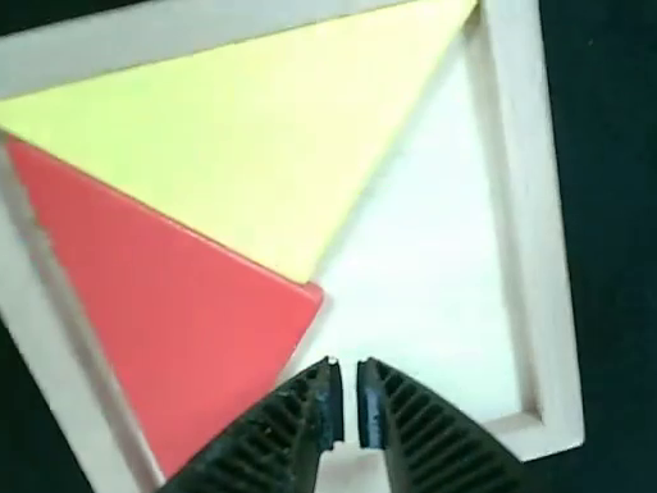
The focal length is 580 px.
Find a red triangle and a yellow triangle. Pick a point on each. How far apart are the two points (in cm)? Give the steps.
Red triangle: pixel (168, 334), depth ~ 13.3 cm
Yellow triangle: pixel (245, 140), depth ~ 12.0 cm
Difference in the image plane ~ 4.6 cm
Depth difference = 13.3 - 12.0 = 1.3 cm
Straight-line distance = sqrt(difference in the image plane**2 + depth difference**2) = sqrt(4.6**2 + 1.3**2) = 4.8 cm
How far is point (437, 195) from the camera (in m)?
0.14
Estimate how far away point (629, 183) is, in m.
0.14
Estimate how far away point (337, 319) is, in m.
0.14
